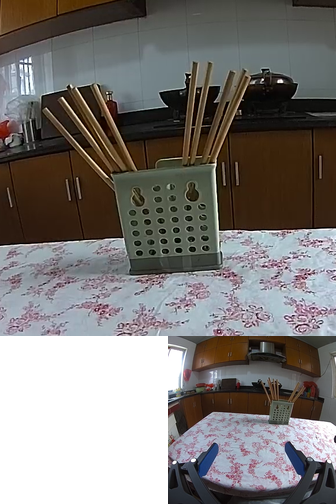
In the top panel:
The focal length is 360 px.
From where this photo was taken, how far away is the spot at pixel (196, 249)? approximately 0.47 m
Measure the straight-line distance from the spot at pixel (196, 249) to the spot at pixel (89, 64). approximately 2.04 m
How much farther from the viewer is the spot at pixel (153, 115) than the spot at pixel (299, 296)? approximately 1.85 m
